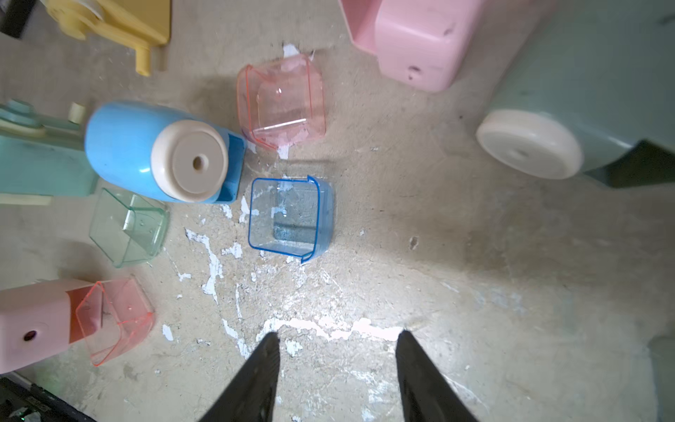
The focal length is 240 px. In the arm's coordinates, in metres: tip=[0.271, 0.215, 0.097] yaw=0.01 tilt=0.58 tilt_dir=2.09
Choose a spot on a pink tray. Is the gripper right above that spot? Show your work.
Pink tray: pixel (281, 98)
Spot straight below the gripper: (372, 287)
Gap right in the picture ≈ -0.077 m
Gap up in the picture ≈ 0.143 m
Picture right, in the arm's axes = (cos(yaw), sin(yaw)) = (cos(0.01), sin(0.01)) = (1.000, 0.010)
Picture up, in the arm's axes = (-sin(yaw), cos(yaw)) = (-0.010, 1.000)
Move = gap right × picture right + gap up × picture up = -0.077 × (1.000, 0.010) + 0.143 × (-0.010, 1.000) = (-0.078, 0.142) m
Goal = tip + move = (0.271, 0.215) + (-0.078, 0.142) = (0.193, 0.357) m
Distance to move = √((-0.078)² + 0.142²) = 0.162 m
Lined up (within 0.02 m)? 0.162 ≥ 0.02, so no
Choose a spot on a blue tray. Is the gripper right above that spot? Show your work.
Blue tray: pixel (289, 219)
Spot straight below the gripper: (372, 287)
Gap right in the picture ≈ -0.069 m
Gap up in the picture ≈ 0.047 m
Picture right, in the arm's axes = (cos(yaw), sin(yaw)) = (cos(0.01), sin(0.01)) = (1.000, 0.010)
Picture up, in the arm's axes = (-sin(yaw), cos(yaw)) = (-0.010, 1.000)
Move = gap right × picture right + gap up × picture up = -0.069 × (1.000, 0.010) + 0.047 × (-0.010, 1.000) = (-0.069, 0.046) m
Goal = tip + move = (0.271, 0.215) + (-0.069, 0.046) = (0.202, 0.261) m
Distance to move = √((-0.069)² + 0.046²) = 0.083 m
Lined up (within 0.02 m)? 0.083 ≥ 0.02, so no
